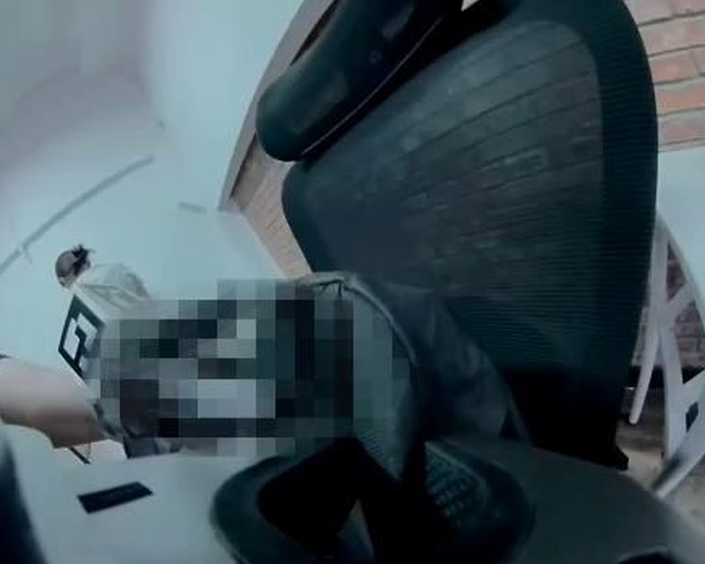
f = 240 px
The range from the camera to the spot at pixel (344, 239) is 0.363 m.
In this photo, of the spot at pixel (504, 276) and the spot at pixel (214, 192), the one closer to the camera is the spot at pixel (504, 276).
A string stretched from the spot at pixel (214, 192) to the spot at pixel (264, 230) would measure 0.448 m.
